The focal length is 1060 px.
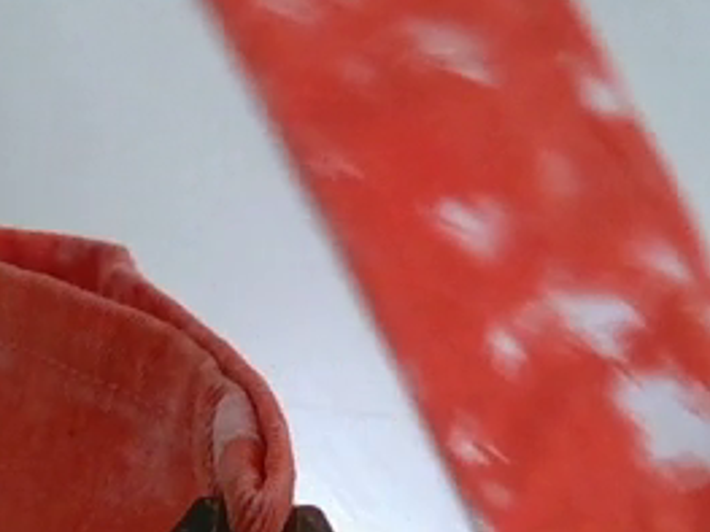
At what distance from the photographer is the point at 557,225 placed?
412mm

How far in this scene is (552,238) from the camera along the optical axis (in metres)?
0.409

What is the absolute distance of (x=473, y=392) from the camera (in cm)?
38.2

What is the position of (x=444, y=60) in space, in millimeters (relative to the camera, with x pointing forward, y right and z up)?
(401, 32, 74)

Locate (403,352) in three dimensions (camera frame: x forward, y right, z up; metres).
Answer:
(0.373, 0.017, -0.031)

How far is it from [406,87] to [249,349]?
11.4 cm

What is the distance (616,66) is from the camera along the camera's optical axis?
443 millimetres

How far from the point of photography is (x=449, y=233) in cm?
38.9

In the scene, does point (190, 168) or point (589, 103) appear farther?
point (589, 103)

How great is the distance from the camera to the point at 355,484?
0.355m

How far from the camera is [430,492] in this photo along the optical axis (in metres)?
0.369

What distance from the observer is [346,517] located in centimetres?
35.2

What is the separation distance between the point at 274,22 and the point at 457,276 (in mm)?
109

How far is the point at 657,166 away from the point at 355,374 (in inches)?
6.42

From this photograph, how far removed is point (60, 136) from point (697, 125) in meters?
0.268

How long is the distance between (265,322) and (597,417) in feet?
0.459

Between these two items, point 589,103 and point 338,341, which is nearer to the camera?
point 338,341

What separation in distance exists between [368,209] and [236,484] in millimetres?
252

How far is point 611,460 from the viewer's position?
16.00 inches

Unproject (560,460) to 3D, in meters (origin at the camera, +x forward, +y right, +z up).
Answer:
(0.394, 0.077, -0.073)
